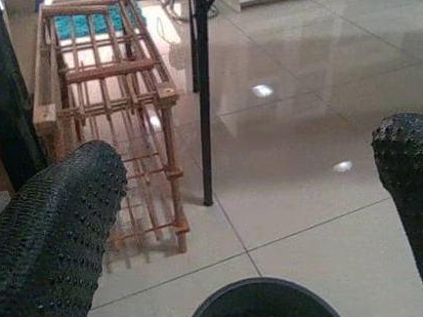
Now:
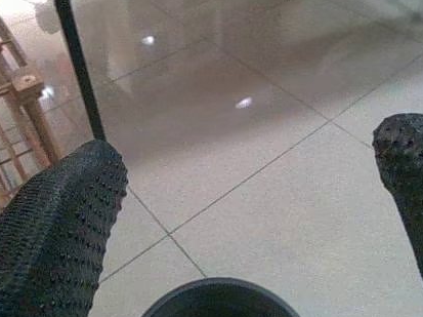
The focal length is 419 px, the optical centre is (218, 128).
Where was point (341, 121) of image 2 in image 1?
out of view
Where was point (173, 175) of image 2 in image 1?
[262, 204]
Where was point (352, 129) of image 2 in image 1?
out of view
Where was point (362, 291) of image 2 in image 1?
out of view
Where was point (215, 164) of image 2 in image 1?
[302, 202]
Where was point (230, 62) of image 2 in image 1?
[333, 115]
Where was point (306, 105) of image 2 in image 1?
hidden
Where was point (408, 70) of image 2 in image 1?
out of view
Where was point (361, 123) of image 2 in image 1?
out of view
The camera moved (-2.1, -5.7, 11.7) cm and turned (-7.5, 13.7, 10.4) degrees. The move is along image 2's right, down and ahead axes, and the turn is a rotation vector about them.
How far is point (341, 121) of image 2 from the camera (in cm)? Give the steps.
Same point in image 1: out of view, so can't triangulate
Depth by eye ≈ 109.1 cm
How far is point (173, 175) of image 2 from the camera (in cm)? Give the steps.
Same point in image 1: (262, 204)
Lens distortion: small
Corrected for the turn = (262, 204) rotated by (7.5, -13.7, -10.4) degrees = (170, 148)
Parallax in y = 148 − 175 = -27 px
Pixels from centre = 148 − 128 = 20 px
Depth = (focal length × move down − pixels from centre × move ahead) ÷ parallax = (419 × (-5.7) − 20 × 11.7) ÷ (-27) = (-2388.3 − 234) ÷ (-27) = -2622.3 ÷ (-27) = 97.1 cm
